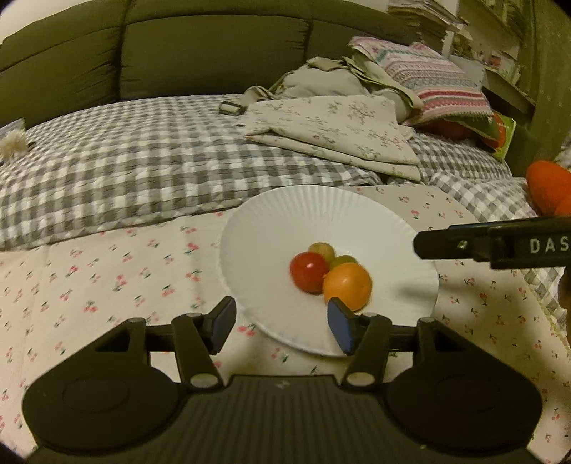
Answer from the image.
I want to know how far the red tomato at (307, 272) is from the grey checked quilt at (125, 167). Answer: roughly 10.3 in
Of the spot at (160, 408) and the spot at (118, 108), which has the smaller depth? Answer: The spot at (160, 408) is closer.
What's the 3D distance the white ribbed plate at (286, 210) to the spot at (160, 408)? Answer: That's roughly 10.5 in.
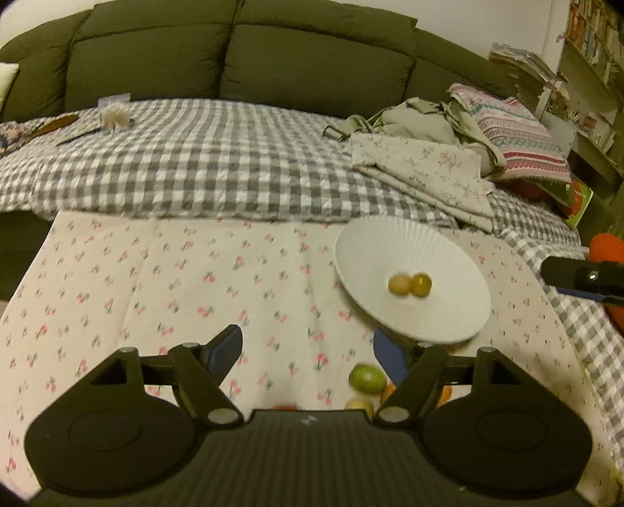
I want to know how far the spot at (477, 300) is from the tan fruit at (399, 284). Answer: roughly 4.3 in
Of the round green fruit at (366, 378) and the tan fruit at (399, 284), which has the smaller depth? Answer: The round green fruit is closer.
What's the 3D distance the white ribbed plate at (390, 241) to the round green fruit at (366, 378)? Answer: That's roughly 8.4 in.
